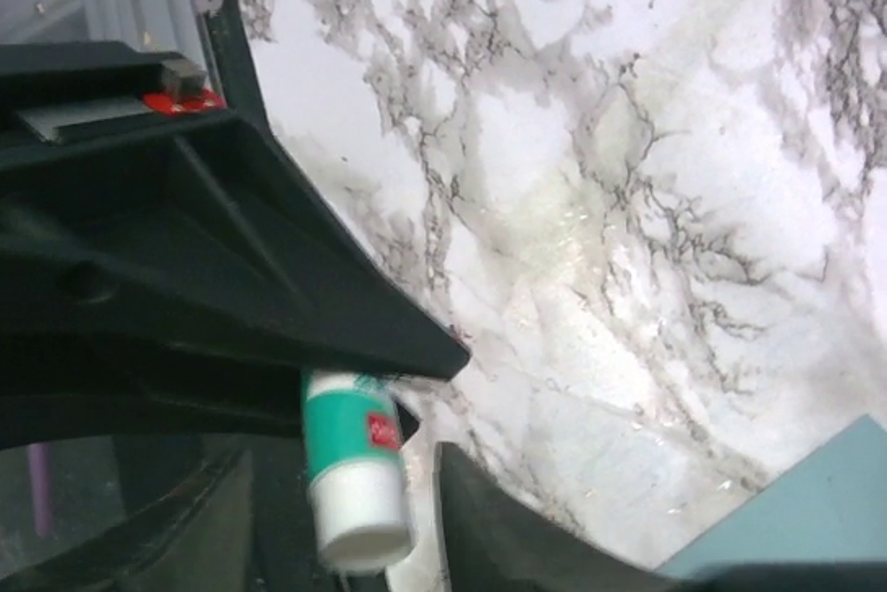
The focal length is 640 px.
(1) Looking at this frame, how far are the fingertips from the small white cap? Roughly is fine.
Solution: Around 38 millimeters to the small white cap.
